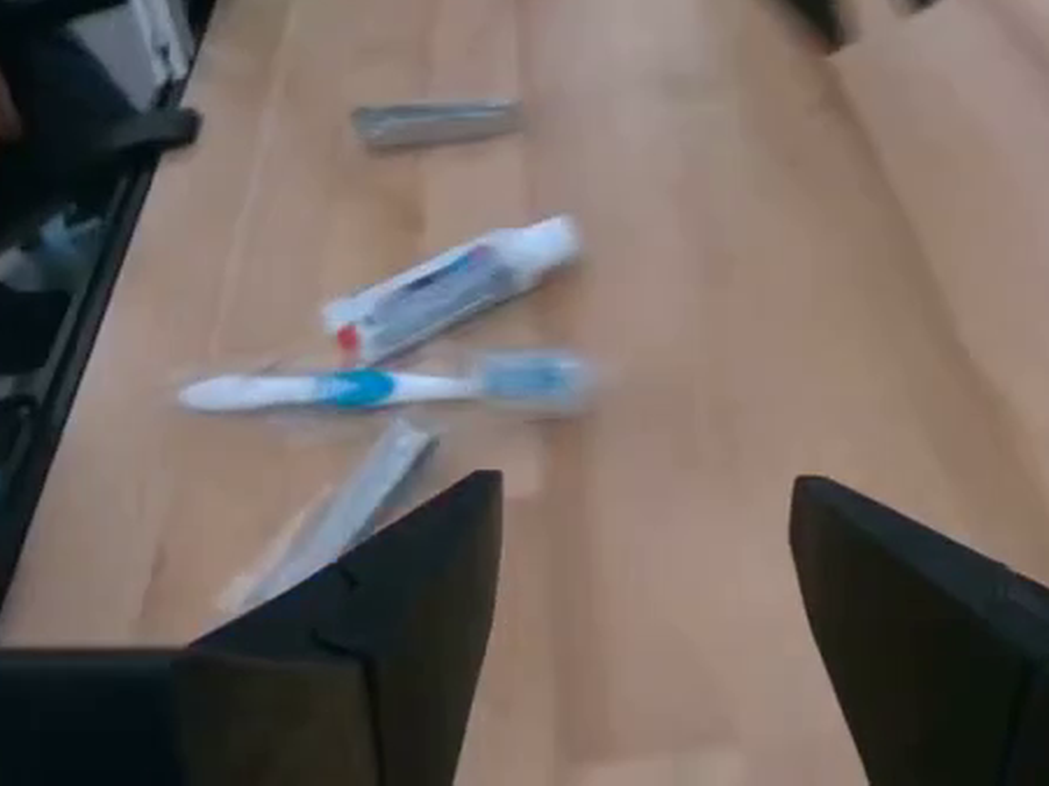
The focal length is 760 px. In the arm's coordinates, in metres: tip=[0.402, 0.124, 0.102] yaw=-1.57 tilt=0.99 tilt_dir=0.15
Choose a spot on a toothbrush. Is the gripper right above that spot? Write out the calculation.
Toothbrush: at (375, 387)
Where the gripper would land: (727, 682)
Error right in the picture ~ -0.110 m
Error up in the picture ~ 0.101 m
Picture right, in the arm's axes = (cos(yaw), sin(yaw)) = (cos(-1.57), sin(-1.57)) = (0.001, -1.000)
Picture up, in the arm's axes = (-sin(yaw), cos(yaw)) = (1.000, 0.001)
Move = error right * picture right + error up * picture up = -0.110 * (0.001, -1.000) + 0.101 * (1.000, 0.001) = (0.101, 0.110) m
Goal = tip + move = (0.402, 0.124) + (0.101, 0.110) = (0.503, 0.234) m
Length of the move = sqrt(0.101**2 + 0.110**2) = 0.149 m
Lined up (within 0.02 m)? 0.149 >= 0.02, so no
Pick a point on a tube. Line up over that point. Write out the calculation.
Tube: at (454, 282)
Where the gripper would land: (727, 682)
Error right in the picture ~ -0.083 m
Error up in the picture ~ 0.139 m
Picture right, in the arm's axes = (cos(yaw), sin(yaw)) = (cos(-1.57), sin(-1.57)) = (0.001, -1.000)
Picture up, in the arm's axes = (-sin(yaw), cos(yaw)) = (1.000, 0.001)
Move = error right * picture right + error up * picture up = -0.083 * (0.001, -1.000) + 0.139 * (1.000, 0.001) = (0.139, 0.083) m
Goal = tip + move = (0.402, 0.124) + (0.139, 0.083) = (0.541, 0.207) m
Length of the move = sqrt(0.139**2 + 0.083**2) = 0.162 m
Lined up already (within 0.02 m)? 0.162 >= 0.02, so no
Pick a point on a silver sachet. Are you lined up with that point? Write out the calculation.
Silver sachet: at (436, 119)
Where the gripper would land: (727, 682)
Error right in the picture ~ -0.105 m
Error up in the picture ~ 0.245 m
Picture right, in the arm's axes = (cos(yaw), sin(yaw)) = (cos(-1.57), sin(-1.57)) = (0.001, -1.000)
Picture up, in the arm's axes = (-sin(yaw), cos(yaw)) = (1.000, 0.001)
Move = error right * picture right + error up * picture up = -0.105 * (0.001, -1.000) + 0.245 * (1.000, 0.001) = (0.245, 0.105) m
Goal = tip + move = (0.402, 0.124) + (0.245, 0.105) = (0.647, 0.229) m
Length of the move = sqrt(0.245**2 + 0.105**2) = 0.267 m
Lined up (within 0.02 m)? 0.267 >= 0.02, so no
